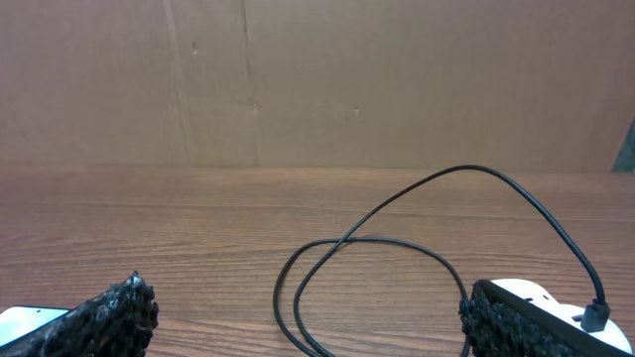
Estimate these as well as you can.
Q: Looking at this frame, how far are the fingertips from the phone? Use a full sentence.
A: The phone lies roughly 0.373 m from the fingertips.
